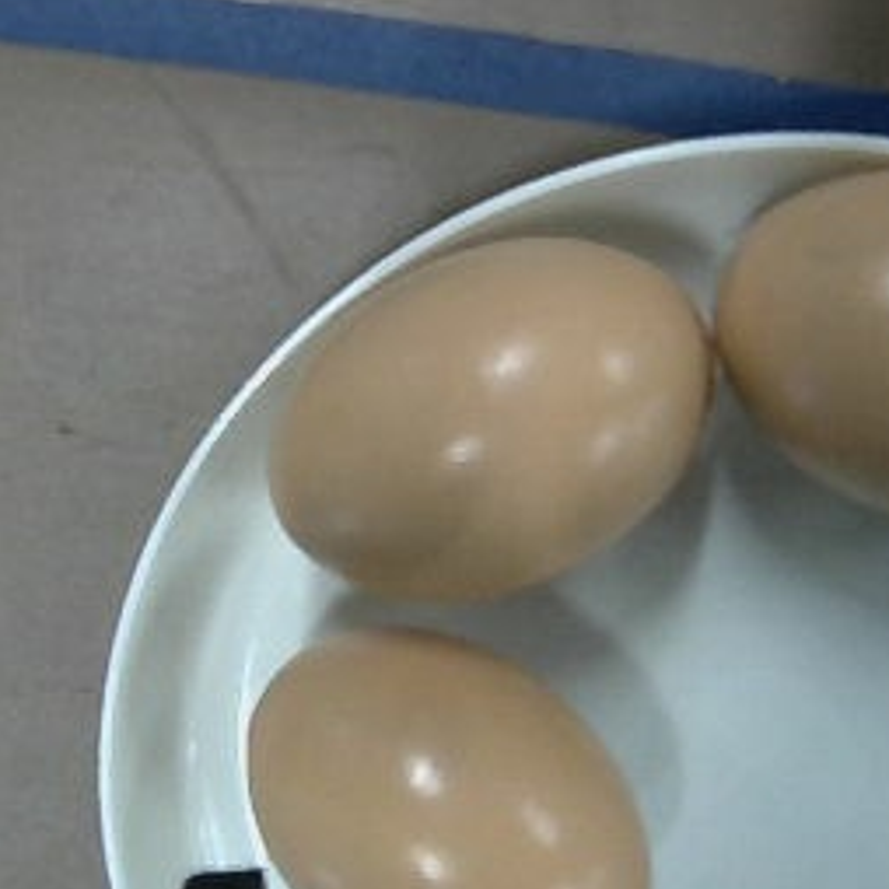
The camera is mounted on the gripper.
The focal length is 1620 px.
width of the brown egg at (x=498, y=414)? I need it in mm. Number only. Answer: 57
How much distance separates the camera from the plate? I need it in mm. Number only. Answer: 233
